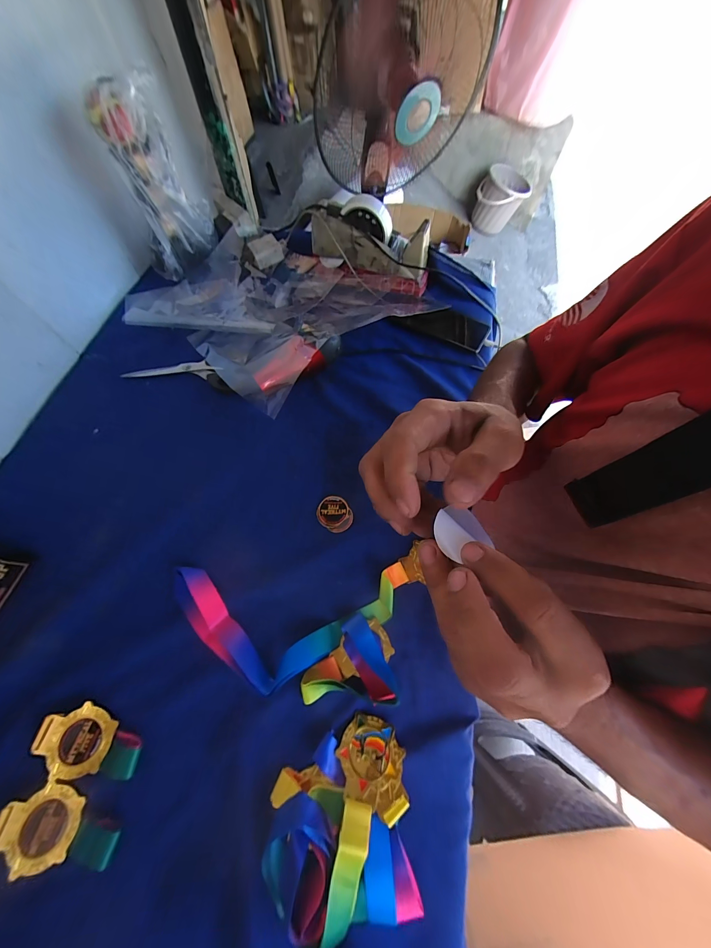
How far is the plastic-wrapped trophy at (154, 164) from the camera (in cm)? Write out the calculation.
Endpoints: (107, 76), (199, 264)
Actual size ~ 34.8 cm
Size in the image = sqrt((199 - 107)**2 + (264 - 76)**2) = 209 px
Focal length ~ 310 px
Depth = focal length * actual size / size in the image = 310 * 34.8 / 209 = 51.6 cm
